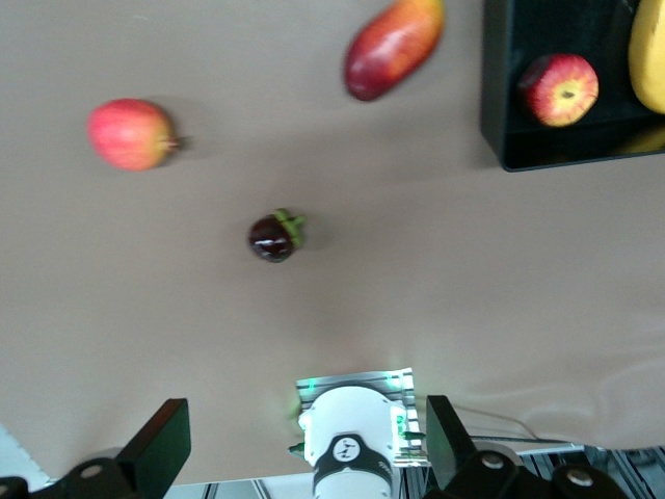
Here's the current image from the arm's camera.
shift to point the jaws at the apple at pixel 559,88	right: 23 cm, up: 20 cm
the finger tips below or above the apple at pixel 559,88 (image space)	below
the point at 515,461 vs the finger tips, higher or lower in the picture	lower
